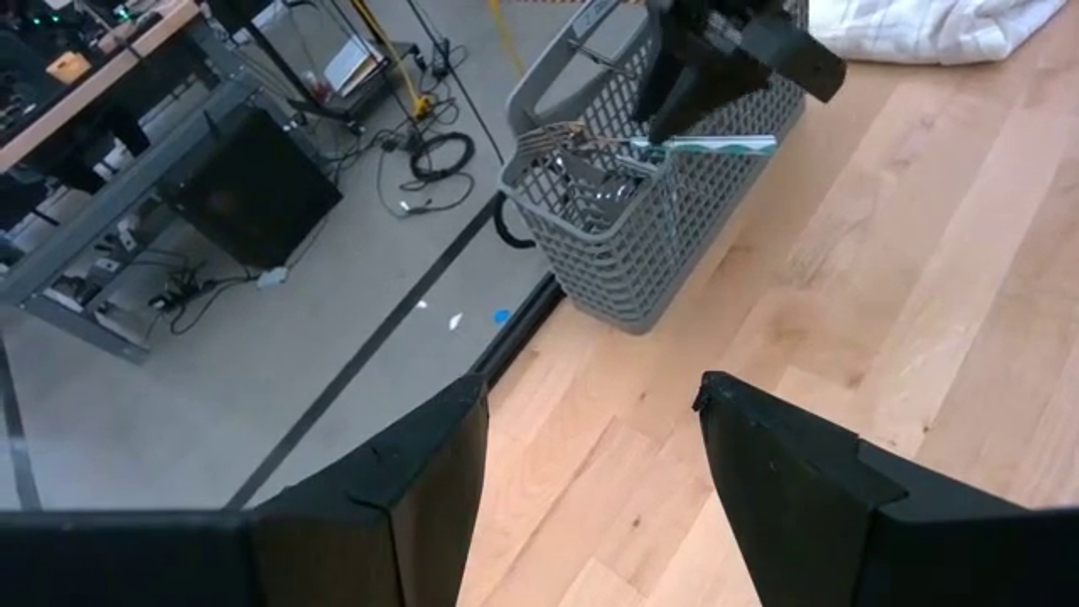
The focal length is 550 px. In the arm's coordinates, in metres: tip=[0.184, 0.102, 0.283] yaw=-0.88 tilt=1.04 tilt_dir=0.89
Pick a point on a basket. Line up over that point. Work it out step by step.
Basket: pixel (624, 253)
Spot straight below the gripper: below the picture
Offset right in the picture ~ -0.017 m
Offset up in the picture ~ 0.219 m
Picture right, in the arm's axes = (cos(yaw), sin(yaw)) = (cos(-0.88), sin(-0.88)) = (0.637, -0.771)
Picture up, in the arm's axes = (-sin(yaw), cos(yaw)) = (0.771, 0.637)
Move = offset right * picture right + offset up * picture up = -0.017 * (0.637, -0.771) + 0.219 * (0.771, 0.637) = (0.158, 0.153) m
Goal = tip + move = (0.184, 0.102) + (0.158, 0.153) = (0.342, 0.255) m
Length of the move = sqrt(0.158**2 + 0.153**2) = 0.220 m
Lined up to begin with (within 0.02 m)? 0.220 >= 0.02, so no
